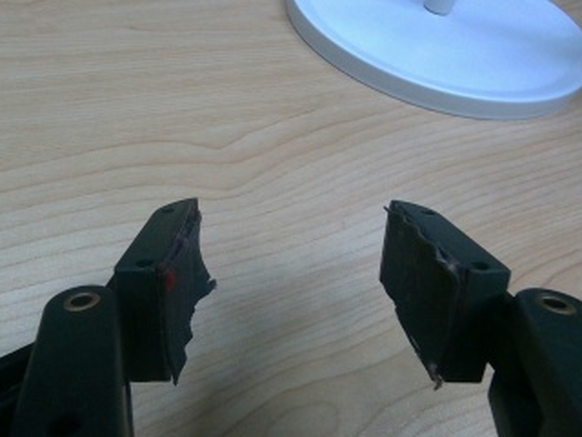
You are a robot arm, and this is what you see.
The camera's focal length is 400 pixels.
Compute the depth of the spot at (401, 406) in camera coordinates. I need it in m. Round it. ~0.13 m
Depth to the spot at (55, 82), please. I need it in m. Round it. ~0.19 m
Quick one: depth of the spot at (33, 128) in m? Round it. ~0.17 m
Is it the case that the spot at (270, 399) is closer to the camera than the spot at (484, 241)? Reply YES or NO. YES
